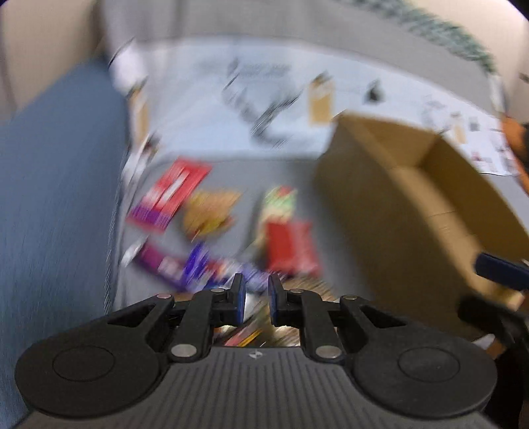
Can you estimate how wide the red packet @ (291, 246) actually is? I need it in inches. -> Roughly 2.0 inches.
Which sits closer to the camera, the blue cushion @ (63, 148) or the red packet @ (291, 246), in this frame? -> I'd say the blue cushion.
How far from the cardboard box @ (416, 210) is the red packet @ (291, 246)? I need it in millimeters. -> It's about 136 millimeters.
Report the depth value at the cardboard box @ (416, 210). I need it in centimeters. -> I'd estimate 20.7 centimeters.
